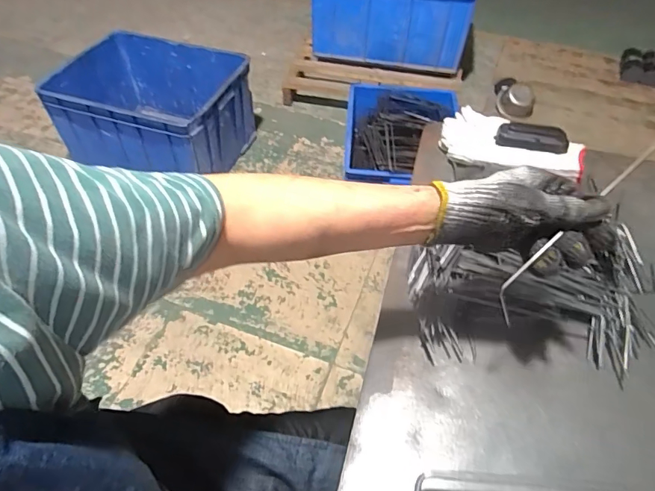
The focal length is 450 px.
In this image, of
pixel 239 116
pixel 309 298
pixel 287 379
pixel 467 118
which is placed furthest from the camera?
pixel 239 116

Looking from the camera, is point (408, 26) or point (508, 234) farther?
point (408, 26)

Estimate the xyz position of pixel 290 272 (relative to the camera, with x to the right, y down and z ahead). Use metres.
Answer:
(-0.120, 0.087, 1.430)

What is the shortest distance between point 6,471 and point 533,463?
419mm

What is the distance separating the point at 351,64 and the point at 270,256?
6.105 feet

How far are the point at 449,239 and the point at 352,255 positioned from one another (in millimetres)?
1078

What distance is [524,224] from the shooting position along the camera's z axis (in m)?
0.374

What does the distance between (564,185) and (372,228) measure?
174 mm

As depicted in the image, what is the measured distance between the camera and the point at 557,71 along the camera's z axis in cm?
204.8

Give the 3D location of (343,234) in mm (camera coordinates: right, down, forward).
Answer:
(14, -9, 381)

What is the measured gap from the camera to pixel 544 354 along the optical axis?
1.625 feet

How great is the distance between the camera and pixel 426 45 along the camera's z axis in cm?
194.4

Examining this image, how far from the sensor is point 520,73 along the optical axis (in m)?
2.088

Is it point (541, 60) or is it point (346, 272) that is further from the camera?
point (541, 60)

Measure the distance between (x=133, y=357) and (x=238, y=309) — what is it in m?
0.313

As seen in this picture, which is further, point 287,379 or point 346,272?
point 346,272

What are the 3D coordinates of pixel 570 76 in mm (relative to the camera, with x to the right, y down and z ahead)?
(1089, -756, 2002)

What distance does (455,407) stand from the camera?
18.08 inches

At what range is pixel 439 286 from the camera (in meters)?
0.525

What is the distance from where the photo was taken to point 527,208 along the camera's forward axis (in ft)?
1.202

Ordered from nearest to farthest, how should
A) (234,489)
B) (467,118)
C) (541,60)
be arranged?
(234,489) < (467,118) < (541,60)

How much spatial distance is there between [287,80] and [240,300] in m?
1.079

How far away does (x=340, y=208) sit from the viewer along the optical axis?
377 millimetres
